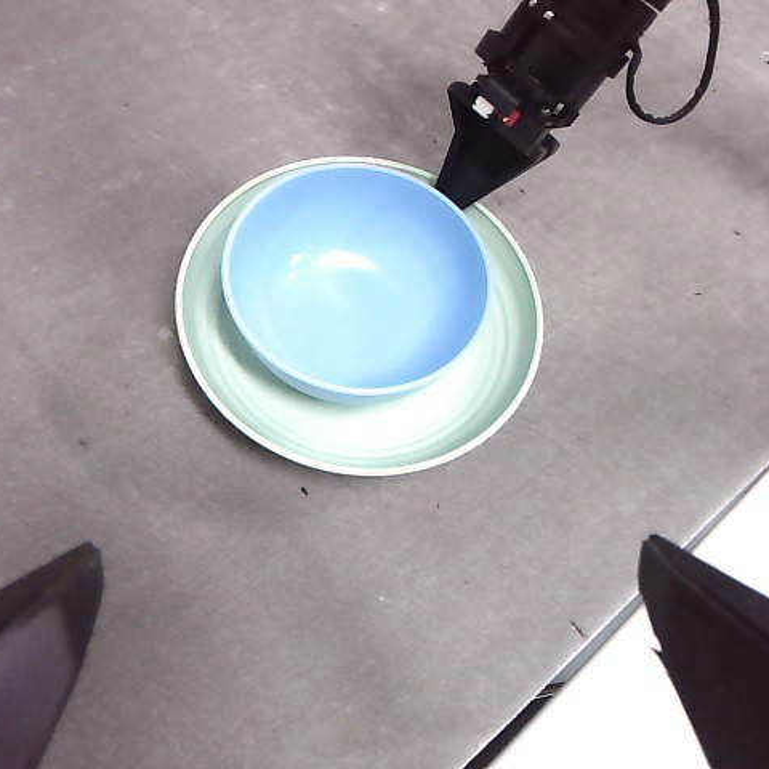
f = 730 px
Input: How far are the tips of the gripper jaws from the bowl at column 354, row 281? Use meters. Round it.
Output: roughly 0.35 meters
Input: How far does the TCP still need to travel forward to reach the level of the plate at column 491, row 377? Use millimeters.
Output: Approximately 310 millimeters.
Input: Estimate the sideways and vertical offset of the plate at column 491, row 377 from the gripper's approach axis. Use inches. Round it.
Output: Move 3 inches right and 3 inches down.
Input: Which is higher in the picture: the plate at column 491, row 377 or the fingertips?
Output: The plate at column 491, row 377 is higher in the picture.
